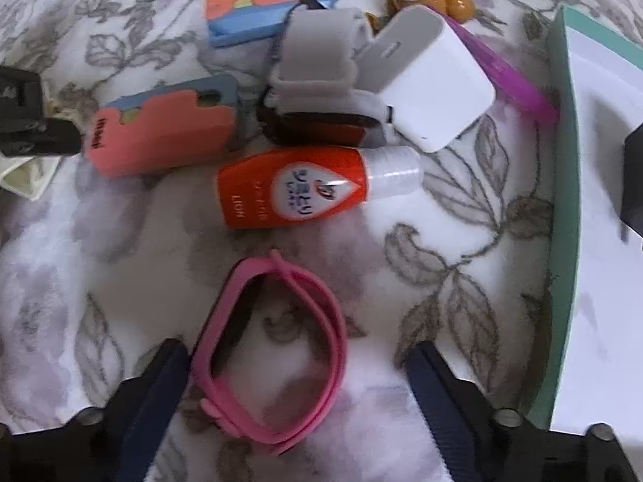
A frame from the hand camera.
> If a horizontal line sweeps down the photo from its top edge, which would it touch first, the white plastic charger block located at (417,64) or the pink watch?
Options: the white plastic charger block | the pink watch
the white plastic charger block
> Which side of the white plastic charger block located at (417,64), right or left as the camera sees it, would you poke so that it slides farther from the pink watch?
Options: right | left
left
